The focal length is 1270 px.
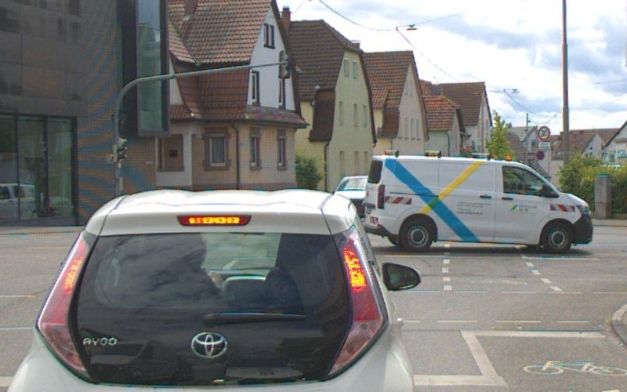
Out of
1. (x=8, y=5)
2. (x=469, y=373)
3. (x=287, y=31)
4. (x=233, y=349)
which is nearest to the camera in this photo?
(x=233, y=349)

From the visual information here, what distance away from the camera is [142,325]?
4874mm

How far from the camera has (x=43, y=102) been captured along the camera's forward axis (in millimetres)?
45181

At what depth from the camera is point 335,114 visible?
75.9 metres

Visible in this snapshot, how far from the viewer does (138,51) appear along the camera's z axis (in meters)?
52.1

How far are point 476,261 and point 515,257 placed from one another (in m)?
1.51

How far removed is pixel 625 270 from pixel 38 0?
27.8 metres

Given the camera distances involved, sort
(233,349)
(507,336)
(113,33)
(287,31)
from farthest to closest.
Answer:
(287,31) > (113,33) > (507,336) > (233,349)

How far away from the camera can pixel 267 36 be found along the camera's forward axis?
65.7 metres

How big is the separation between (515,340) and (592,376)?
228 cm

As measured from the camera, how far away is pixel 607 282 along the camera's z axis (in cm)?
2009

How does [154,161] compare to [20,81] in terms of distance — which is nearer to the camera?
[20,81]

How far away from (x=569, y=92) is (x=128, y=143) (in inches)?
786

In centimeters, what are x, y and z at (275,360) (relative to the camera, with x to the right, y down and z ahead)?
(-14, 59, 478)

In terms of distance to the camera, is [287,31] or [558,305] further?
[287,31]

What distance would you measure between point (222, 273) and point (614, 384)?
170 inches

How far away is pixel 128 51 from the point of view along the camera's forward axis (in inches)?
2051

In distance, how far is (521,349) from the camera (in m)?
11.7

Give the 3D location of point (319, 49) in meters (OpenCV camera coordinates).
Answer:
(0.38, -8.63, 77.99)

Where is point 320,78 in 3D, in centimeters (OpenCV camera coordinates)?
(44, -679, 7631)

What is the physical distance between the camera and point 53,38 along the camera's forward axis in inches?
1803

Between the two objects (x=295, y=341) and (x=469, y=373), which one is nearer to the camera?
(x=295, y=341)

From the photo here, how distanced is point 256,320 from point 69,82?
141 feet
